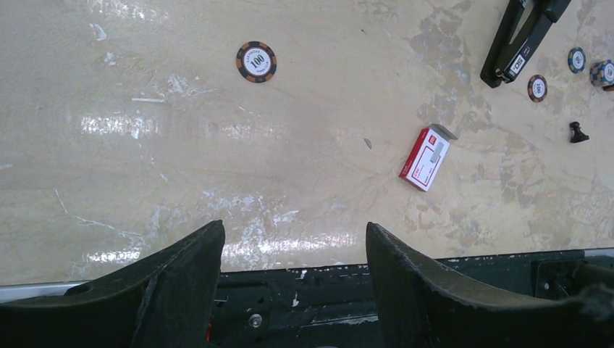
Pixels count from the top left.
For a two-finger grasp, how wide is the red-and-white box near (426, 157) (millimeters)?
41 mm

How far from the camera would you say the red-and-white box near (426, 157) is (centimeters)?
37.1 cm

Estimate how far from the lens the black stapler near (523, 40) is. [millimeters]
381 mm

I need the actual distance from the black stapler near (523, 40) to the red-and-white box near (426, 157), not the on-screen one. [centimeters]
19.3 cm

